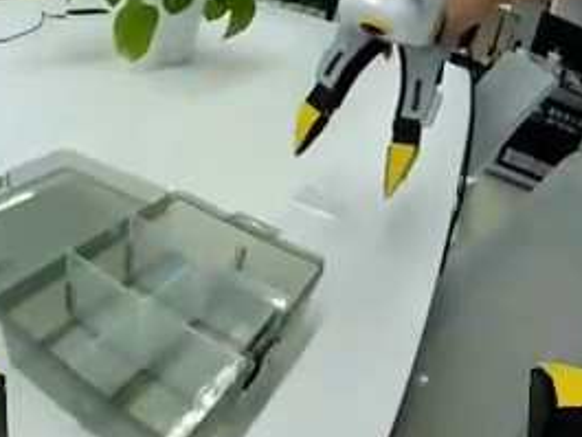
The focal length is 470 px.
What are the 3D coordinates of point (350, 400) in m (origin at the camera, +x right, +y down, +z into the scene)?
(0.036, 0.109, 0.261)

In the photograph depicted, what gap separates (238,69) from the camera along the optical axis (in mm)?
817

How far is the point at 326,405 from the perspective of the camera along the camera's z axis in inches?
10.04

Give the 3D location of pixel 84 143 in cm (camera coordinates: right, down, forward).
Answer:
(-21.1, -7.4, 43.6)

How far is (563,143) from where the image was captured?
265.4 centimetres

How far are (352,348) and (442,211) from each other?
0.886ft

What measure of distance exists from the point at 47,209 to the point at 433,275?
12.62 inches

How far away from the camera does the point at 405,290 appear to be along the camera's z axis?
0.37 m

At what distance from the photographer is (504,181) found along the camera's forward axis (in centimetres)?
288.1

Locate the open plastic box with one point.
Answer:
(154, 332)

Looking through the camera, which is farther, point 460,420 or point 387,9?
point 387,9

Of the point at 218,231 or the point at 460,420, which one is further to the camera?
the point at 218,231

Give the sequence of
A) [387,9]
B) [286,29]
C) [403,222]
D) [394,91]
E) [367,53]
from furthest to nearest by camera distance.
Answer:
[286,29], [394,91], [403,222], [367,53], [387,9]

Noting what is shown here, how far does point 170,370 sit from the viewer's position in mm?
246

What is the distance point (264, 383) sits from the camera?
10.16 inches

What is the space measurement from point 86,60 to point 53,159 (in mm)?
408

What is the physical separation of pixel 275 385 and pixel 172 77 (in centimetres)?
55.7

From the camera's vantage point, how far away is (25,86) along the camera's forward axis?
1.703 ft
